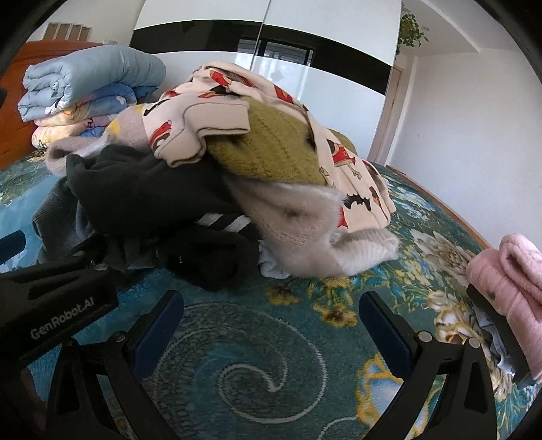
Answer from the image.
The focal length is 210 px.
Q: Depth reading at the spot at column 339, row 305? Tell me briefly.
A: 18.5 centimetres from the camera.
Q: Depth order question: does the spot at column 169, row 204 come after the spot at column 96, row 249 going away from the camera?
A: yes
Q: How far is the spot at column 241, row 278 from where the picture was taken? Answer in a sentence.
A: I'd estimate 17.5 centimetres.
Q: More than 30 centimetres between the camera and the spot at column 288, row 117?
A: no
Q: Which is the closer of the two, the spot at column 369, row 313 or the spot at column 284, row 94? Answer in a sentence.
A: The spot at column 369, row 313 is closest.
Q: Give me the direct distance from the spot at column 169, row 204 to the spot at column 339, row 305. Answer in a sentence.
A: That's roughly 17.4 centimetres.
